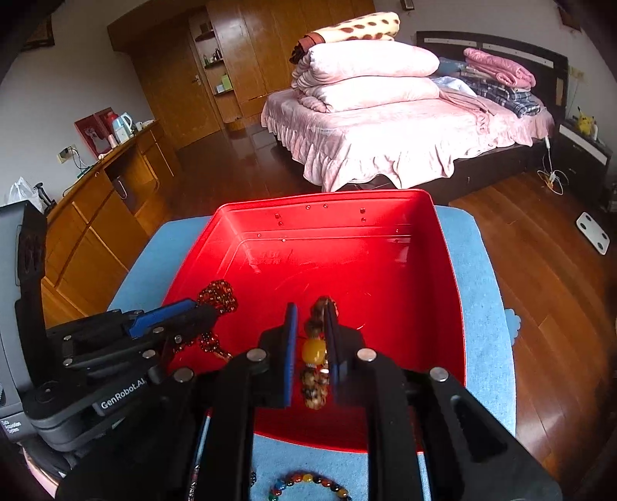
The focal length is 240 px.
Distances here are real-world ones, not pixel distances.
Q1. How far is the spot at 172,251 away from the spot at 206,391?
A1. 14.4 inches

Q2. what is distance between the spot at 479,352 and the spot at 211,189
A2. 75.9 inches

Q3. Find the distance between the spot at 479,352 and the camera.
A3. 6.4 inches

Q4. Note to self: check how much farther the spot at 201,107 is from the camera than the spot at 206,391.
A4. 109.8 inches

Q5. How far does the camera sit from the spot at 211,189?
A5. 68.3 inches

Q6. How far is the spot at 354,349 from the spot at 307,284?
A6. 6.9 inches

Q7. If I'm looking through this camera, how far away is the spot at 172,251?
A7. 14.3 inches

